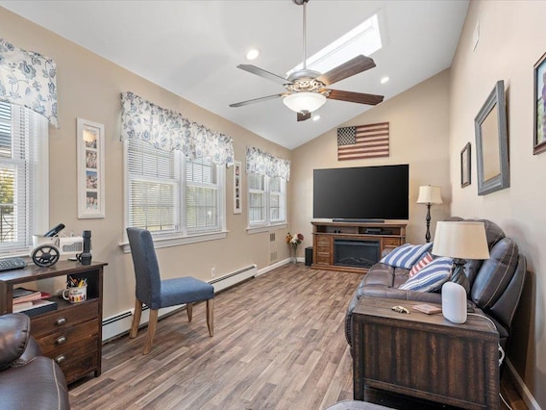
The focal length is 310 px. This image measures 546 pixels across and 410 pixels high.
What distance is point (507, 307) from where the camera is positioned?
184 centimetres

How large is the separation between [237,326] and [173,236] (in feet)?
4.13

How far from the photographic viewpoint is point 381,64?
4535mm

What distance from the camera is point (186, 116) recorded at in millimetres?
3691

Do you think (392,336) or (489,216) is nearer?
(392,336)

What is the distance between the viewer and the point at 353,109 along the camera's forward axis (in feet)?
19.1

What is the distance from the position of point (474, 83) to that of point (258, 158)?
3152 millimetres

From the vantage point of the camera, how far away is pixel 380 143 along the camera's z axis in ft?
20.0

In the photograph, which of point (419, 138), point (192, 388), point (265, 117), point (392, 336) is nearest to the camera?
point (392, 336)

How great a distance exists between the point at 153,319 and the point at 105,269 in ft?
2.19

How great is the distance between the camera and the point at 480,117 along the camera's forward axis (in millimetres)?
2986

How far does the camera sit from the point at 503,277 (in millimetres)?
1866

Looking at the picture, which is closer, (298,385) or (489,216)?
(298,385)

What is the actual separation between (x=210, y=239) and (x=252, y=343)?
5.65ft

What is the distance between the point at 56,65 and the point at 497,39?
3.50 metres

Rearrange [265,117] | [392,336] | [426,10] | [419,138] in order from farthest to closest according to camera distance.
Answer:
[419,138] → [265,117] → [426,10] → [392,336]

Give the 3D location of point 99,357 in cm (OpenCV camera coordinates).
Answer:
(-124, 109, 216)

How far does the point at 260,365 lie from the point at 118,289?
59.3 inches

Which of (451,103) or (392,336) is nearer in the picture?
(392,336)

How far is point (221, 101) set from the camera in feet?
13.1

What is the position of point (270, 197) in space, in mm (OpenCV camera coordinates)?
(-53, -142, 6051)

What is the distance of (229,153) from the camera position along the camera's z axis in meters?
4.45

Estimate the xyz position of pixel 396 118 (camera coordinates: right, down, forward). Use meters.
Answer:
(2.36, -1.65, 5.97)
